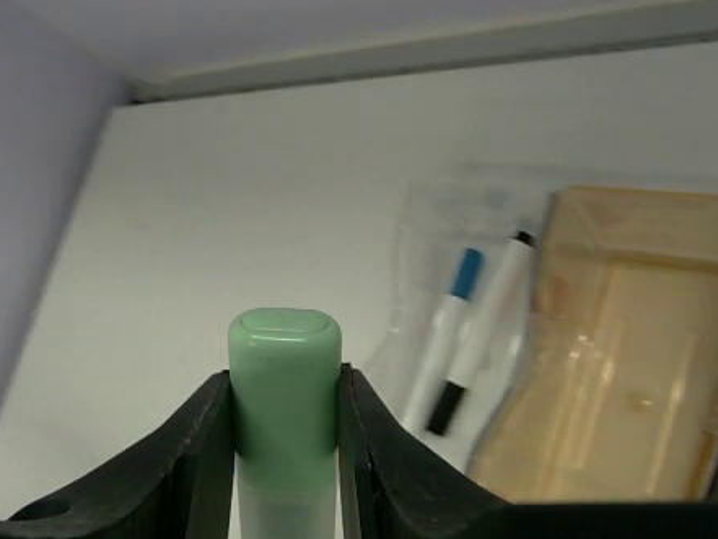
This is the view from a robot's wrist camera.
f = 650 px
- I'd like the distance from the camera to point (287, 316). Measure in m. Answer in JSON.
- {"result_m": 0.136}
- Point (419, 324): less than 0.6 meters from camera? Answer in JSON.
- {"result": true}
- From where the camera sits, does point (363, 78) lie nearer than point (523, 233)? Answer in JSON.
- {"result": false}
- What's the depth to point (362, 113) in m? Answer in JSON.
- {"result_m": 0.486}
- Tell me: point (175, 290) or point (676, 41), which is nearer the camera? Answer in JSON.
- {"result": "point (676, 41)"}
- Please compute the straight-line distance between point (362, 113) and point (419, 324). Measure in m. Answer in JSON.
- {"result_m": 0.179}
